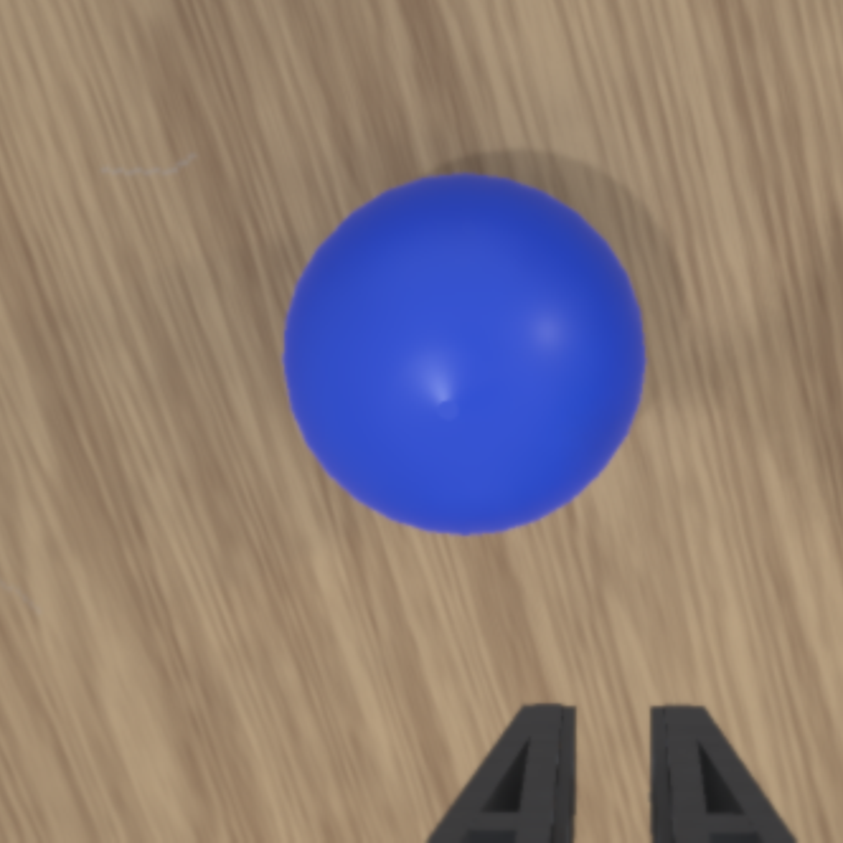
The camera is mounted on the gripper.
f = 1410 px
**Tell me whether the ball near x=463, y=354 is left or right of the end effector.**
left

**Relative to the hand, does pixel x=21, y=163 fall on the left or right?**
left

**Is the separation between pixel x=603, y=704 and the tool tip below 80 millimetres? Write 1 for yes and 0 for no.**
0

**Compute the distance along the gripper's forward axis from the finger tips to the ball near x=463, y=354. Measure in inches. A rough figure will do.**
3 inches

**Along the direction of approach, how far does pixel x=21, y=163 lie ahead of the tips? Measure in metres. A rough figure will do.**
0.12 metres

